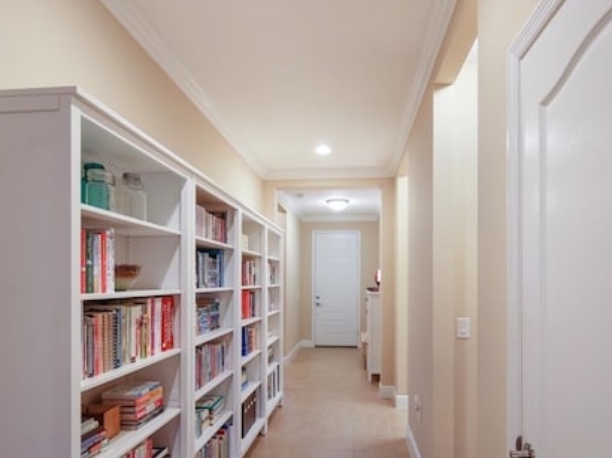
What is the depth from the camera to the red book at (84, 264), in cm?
130.9
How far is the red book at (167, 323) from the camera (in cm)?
182.7
